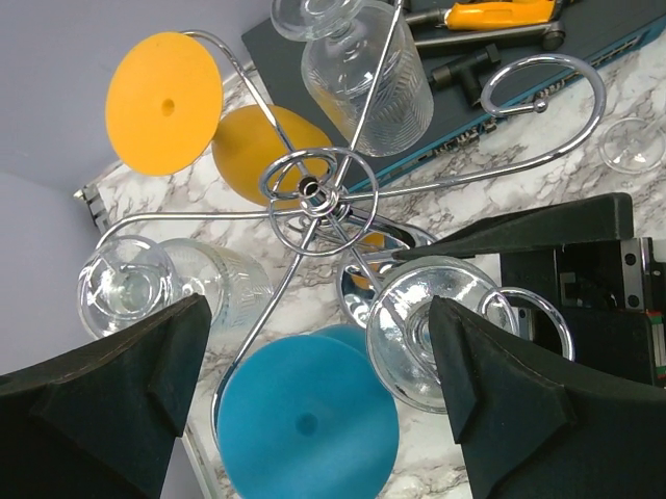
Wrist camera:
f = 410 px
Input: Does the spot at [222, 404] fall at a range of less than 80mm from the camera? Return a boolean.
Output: False
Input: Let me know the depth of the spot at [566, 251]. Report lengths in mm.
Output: 229mm.
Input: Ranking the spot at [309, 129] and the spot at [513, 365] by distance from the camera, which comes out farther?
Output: The spot at [309, 129].
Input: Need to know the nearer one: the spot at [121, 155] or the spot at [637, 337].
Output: The spot at [637, 337].
